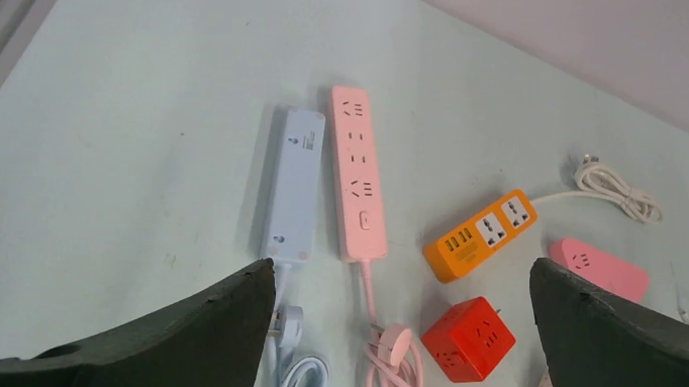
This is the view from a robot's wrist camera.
To turn away from the pink power strip near (x=615, y=275), should the wrist camera pan left or right?

Left.

To carry the red cube adapter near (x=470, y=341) over to the pink power strip near (x=615, y=275), should the arm head toward the right side of the frame?

Yes.

Which side of the photo is the red cube adapter not on, right or left?

Left.

If the gripper ignored the item closer to the image's bottom edge, which of the pink power strip near (x=615, y=275) or the red cube adapter would it pick?

The pink power strip.

Suppose the image is mirrored top-to-bottom; is the red cube adapter then positioned lower in it than the orange power strip near (x=467, y=247)?

No.

